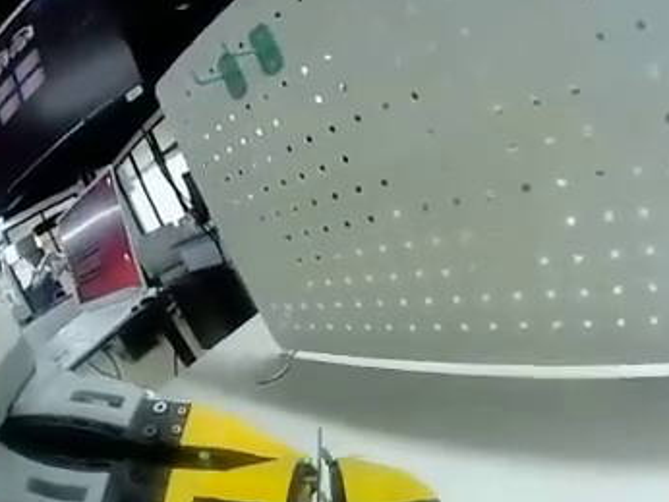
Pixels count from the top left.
Q: what is distance of the plate seen at (596,141) to the camera
Options: 65 mm | 112 mm | 194 mm | 37 mm
A: 194 mm
Q: What's the depth of point (474,369) in this frame?
Options: 227 mm | 328 mm
A: 328 mm
Q: Give the 3D distance separating point (509,0) and the plate seen at (596,141).
Options: 300 mm | 168 mm | 53 mm | 94 mm
A: 94 mm
Q: closer one? point (509,0) / point (428,350)
Options: point (509,0) | point (428,350)
A: point (509,0)
Q: What's the distance from my viewpoint to point (378,199)?
Options: 312 mm | 177 mm
A: 312 mm
Q: How far is point (205,323) from me, looking through this camera?
Options: 13279 mm | 4639 mm | 7848 mm | 2742 mm
A: 2742 mm
